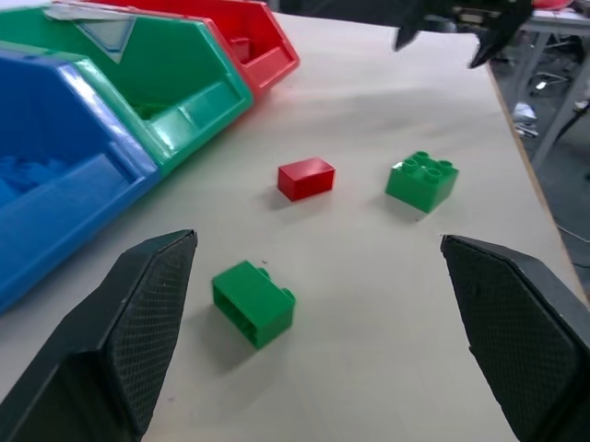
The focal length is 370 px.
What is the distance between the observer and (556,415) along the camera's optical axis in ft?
0.200

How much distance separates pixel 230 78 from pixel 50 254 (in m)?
0.183

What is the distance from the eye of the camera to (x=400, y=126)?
32.1 centimetres

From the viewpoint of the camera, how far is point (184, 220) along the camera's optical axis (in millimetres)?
203

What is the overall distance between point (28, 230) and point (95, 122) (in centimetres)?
6.4

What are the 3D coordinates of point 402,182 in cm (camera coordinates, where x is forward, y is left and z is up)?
(22.7, -6.8, 2.5)

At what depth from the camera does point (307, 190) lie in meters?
0.225

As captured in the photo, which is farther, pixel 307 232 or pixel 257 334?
pixel 307 232

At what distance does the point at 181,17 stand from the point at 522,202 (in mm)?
274

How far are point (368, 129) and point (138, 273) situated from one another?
276mm

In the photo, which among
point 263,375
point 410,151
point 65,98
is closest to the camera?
point 263,375

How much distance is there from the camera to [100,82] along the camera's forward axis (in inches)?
7.03

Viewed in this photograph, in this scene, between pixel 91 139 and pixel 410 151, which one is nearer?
pixel 91 139

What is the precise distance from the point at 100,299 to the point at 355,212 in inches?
6.79

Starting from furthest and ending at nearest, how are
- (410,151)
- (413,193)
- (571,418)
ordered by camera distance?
(410,151), (413,193), (571,418)

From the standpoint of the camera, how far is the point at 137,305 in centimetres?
6.4

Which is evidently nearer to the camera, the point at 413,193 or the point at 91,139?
the point at 91,139

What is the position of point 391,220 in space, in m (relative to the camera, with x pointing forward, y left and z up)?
(0.215, -0.058, 0.001)

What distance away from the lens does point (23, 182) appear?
7.07 inches

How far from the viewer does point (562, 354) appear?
0.059 metres

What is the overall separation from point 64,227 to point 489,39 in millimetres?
381

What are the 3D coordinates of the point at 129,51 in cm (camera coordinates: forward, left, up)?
(28.1, 12.8, 13.4)

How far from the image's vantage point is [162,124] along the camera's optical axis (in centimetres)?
20.1
